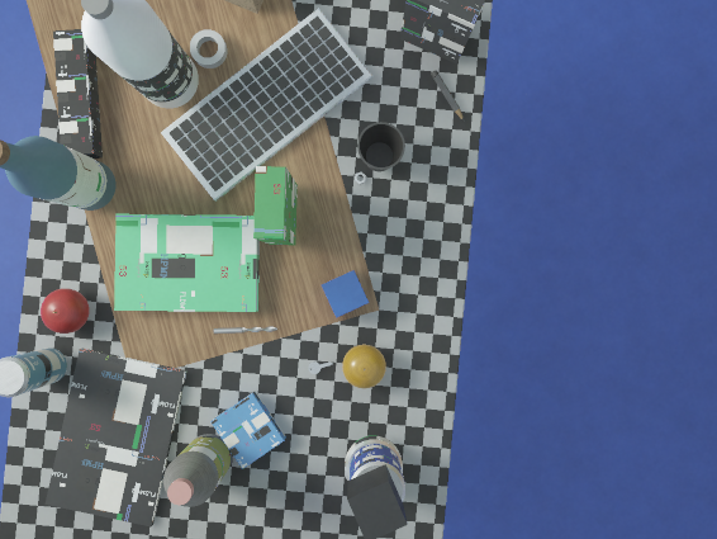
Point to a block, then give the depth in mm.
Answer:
(345, 293), 1038 mm

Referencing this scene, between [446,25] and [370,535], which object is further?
[446,25]

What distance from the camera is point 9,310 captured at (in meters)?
1.875

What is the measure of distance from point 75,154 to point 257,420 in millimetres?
448

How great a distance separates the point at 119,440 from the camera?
1076mm

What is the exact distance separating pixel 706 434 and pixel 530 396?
0.468 m

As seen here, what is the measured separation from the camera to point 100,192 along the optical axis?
3.402 ft

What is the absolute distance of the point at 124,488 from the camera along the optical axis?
3.528 ft

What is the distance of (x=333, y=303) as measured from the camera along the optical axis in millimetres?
1038

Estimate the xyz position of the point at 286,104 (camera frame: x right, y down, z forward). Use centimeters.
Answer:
(-10.7, -24.6, 107.9)

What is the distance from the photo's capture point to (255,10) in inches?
42.62

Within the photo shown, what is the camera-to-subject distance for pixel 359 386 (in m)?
1.043

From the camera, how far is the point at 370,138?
3.468ft

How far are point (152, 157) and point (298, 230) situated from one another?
24.5cm

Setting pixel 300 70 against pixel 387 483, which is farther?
pixel 300 70

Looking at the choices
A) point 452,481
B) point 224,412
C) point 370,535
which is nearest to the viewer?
point 370,535

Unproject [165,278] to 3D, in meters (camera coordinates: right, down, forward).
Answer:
(-0.282, 0.013, 1.061)

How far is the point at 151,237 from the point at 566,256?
117.7 cm
